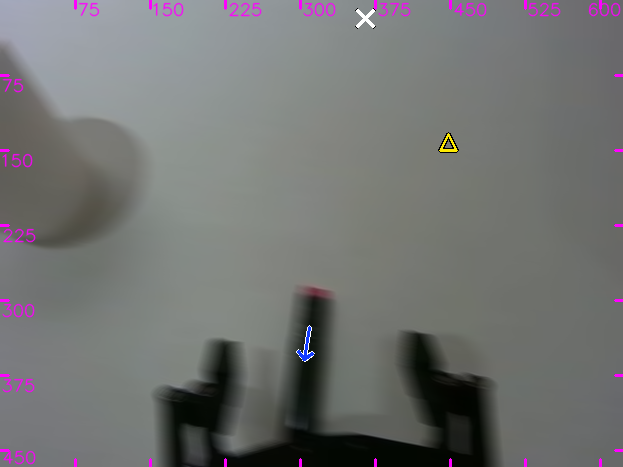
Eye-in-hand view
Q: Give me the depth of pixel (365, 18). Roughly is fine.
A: 12 inches
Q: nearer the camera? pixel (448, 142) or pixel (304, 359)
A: pixel (304, 359)
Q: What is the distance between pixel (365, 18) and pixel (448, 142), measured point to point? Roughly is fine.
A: 5 inches
